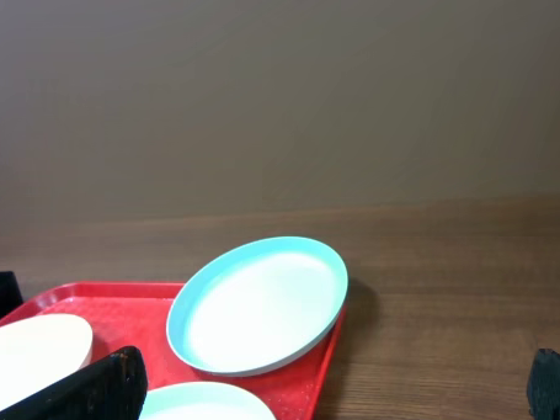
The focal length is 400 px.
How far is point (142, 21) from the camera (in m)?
0.568
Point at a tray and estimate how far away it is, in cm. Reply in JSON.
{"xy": [123, 307], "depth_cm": 46.4}
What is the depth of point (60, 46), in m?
0.607
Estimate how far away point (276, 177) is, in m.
0.646
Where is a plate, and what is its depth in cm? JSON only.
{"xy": [257, 306], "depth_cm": 41.4}
